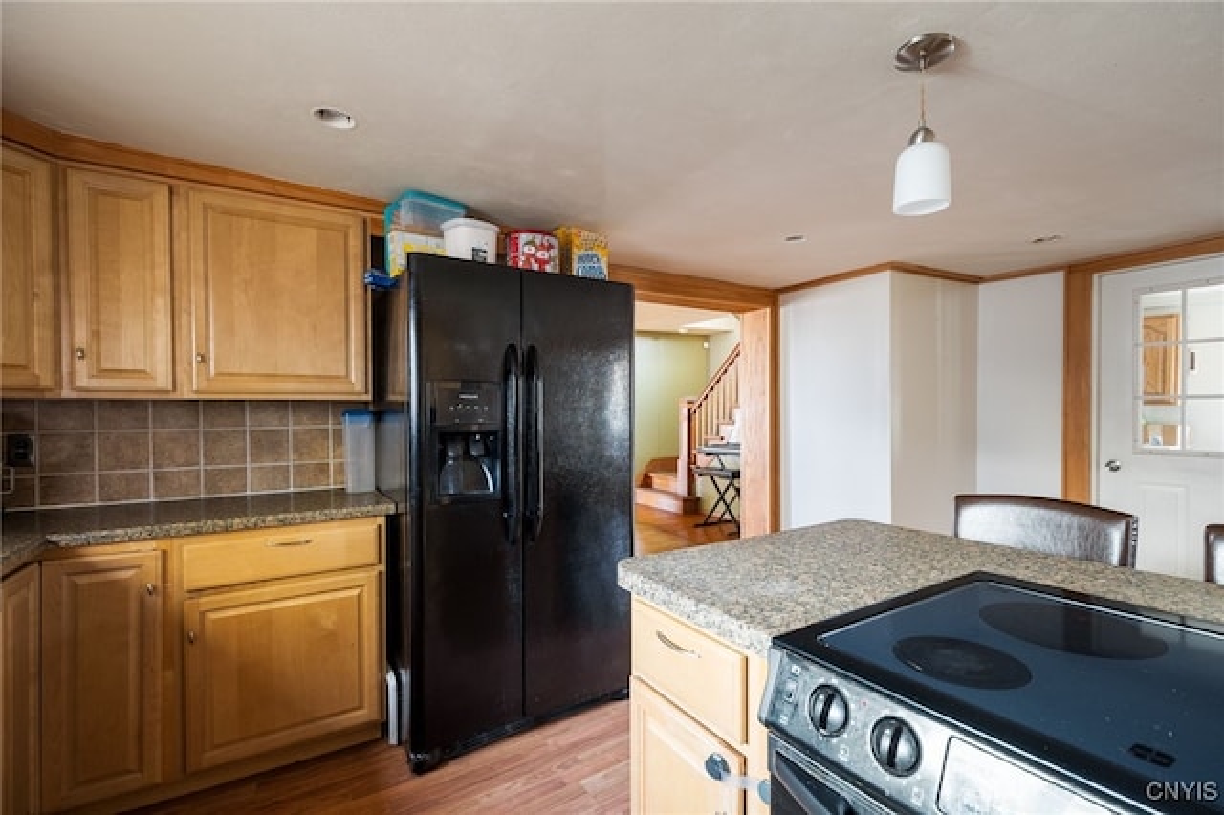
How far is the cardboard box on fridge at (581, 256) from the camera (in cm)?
245.7
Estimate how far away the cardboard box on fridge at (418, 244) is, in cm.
217.8
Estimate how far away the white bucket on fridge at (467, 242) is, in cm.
215.6
